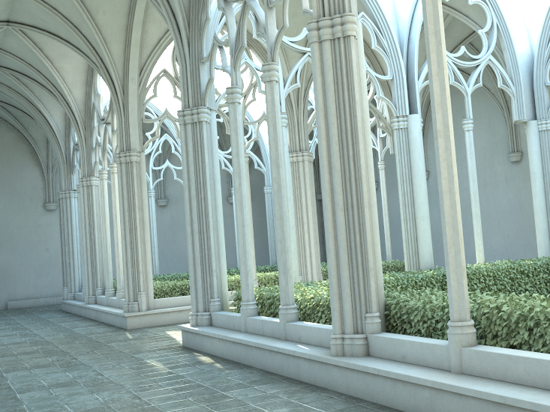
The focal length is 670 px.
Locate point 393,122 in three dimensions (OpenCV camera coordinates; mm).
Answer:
(2431, -1715, 13584)

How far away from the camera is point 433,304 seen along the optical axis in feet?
22.1

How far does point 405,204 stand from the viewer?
13460 millimetres

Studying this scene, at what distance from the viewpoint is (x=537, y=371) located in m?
5.01

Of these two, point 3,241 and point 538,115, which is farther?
point 3,241

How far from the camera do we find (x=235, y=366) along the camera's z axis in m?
9.09

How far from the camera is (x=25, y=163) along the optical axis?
26.7 m

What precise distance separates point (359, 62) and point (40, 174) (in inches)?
868

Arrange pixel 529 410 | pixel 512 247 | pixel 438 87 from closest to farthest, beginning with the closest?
1. pixel 529 410
2. pixel 438 87
3. pixel 512 247

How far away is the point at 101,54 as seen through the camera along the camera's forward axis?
15454mm

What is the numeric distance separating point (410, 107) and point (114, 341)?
7.63 m

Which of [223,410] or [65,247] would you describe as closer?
[223,410]

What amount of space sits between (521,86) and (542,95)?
24.4 inches

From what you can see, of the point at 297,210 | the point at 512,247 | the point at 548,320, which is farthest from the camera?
the point at 512,247

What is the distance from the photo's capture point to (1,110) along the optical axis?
82.1ft

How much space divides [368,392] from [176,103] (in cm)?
2220

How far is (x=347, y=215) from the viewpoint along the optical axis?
7.22 m

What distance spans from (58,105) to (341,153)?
1722 centimetres

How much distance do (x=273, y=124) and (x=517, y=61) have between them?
8.54 m

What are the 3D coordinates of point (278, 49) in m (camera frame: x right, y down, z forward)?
(0.04, -2.11, 8.97)

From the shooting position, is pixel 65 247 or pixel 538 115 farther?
pixel 65 247

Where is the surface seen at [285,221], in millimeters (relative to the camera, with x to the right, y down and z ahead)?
(141, 204, 8841)

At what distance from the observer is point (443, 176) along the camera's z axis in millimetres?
5903
